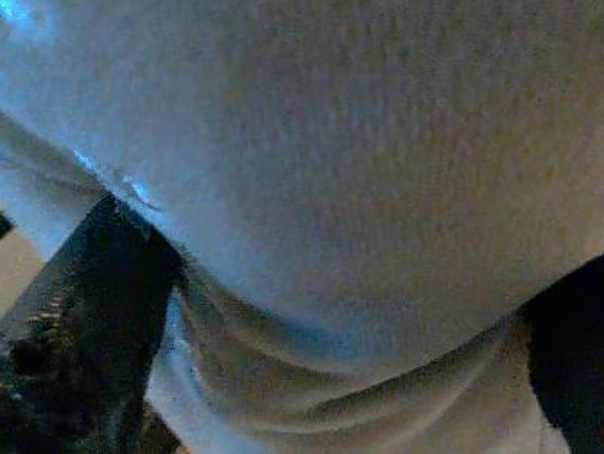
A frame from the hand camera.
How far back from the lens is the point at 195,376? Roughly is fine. 0.09 meters
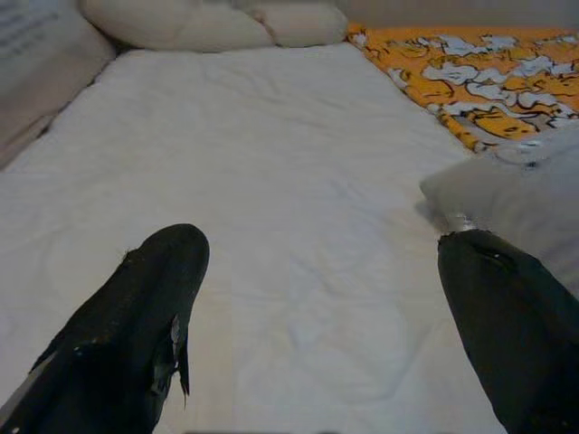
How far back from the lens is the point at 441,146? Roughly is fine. 0.61 meters
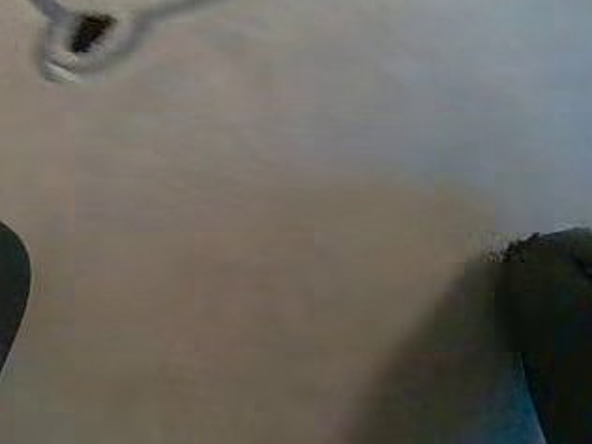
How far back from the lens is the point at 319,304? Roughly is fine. 0.11 meters
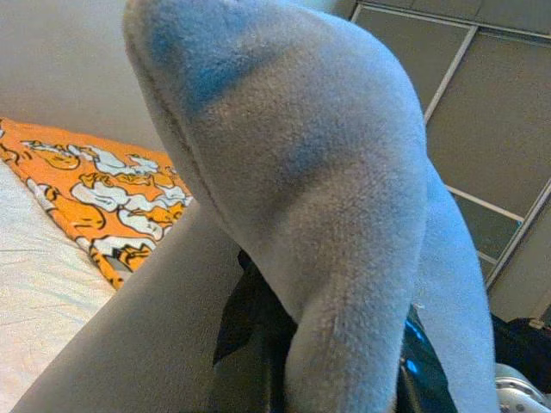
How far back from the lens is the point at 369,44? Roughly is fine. 0.07 meters
